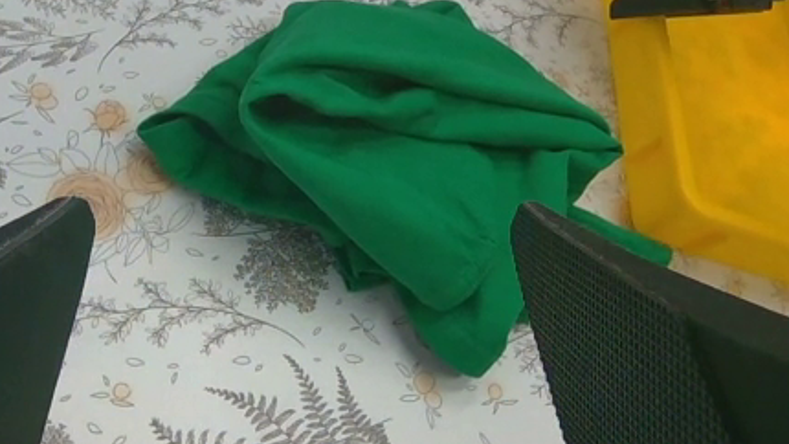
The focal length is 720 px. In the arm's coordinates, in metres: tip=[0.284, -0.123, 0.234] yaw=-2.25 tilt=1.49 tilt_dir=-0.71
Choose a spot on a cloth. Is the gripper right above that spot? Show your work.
Cloth: at (393, 131)
Spot straight below the gripper: (128, 429)
Error right in the picture: about 0.105 m
Error up in the picture: about 0.142 m
Picture right, in the arm's axes = (cos(yaw), sin(yaw)) = (cos(-2.25), sin(-2.25)) = (-0.628, -0.778)
Picture up, in the arm's axes = (-sin(yaw), cos(yaw)) = (0.778, -0.628)
Move = error right * picture right + error up * picture up = 0.105 * (-0.628, -0.778) + 0.142 * (0.778, -0.628) = (0.045, -0.171) m
New position = tip + move = (0.284, -0.123) + (0.045, -0.171) = (0.329, -0.294) m
Length of the move = sqrt(0.045^2 + (-0.171)^2) = 0.177 m
Lined up (within 0.02 m)? 0.177 >= 0.02, so no
